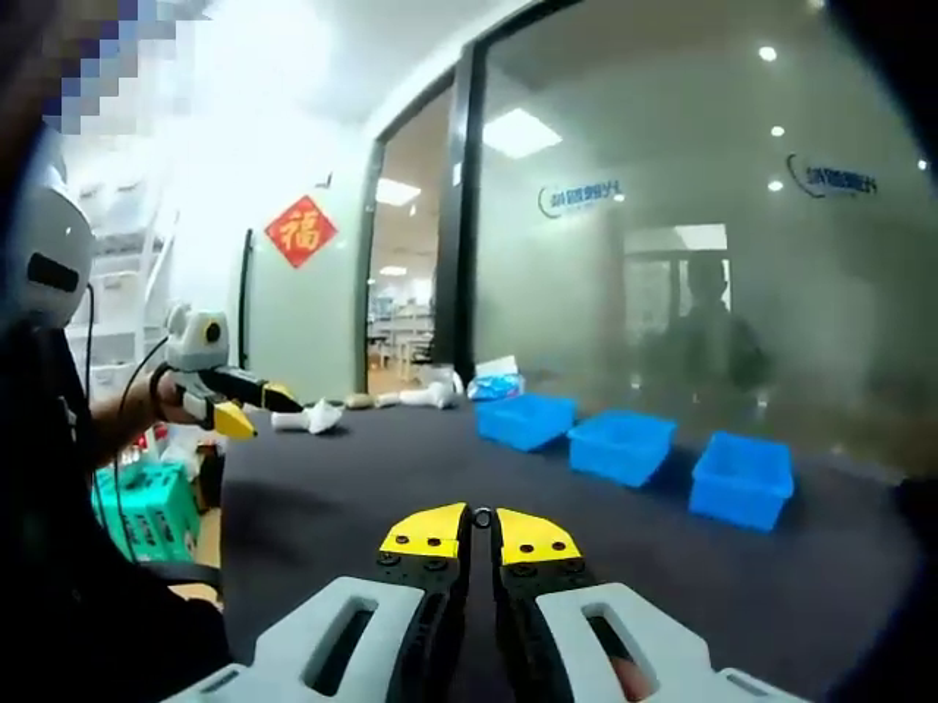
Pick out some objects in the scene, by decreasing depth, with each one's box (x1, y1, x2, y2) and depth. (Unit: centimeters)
- crumpled white tissue: [271, 398, 343, 435], 47.2 cm
- blue plastic bin: [475, 394, 576, 451], 45.3 cm
- blue plastic bin: [569, 410, 677, 488], 32.9 cm

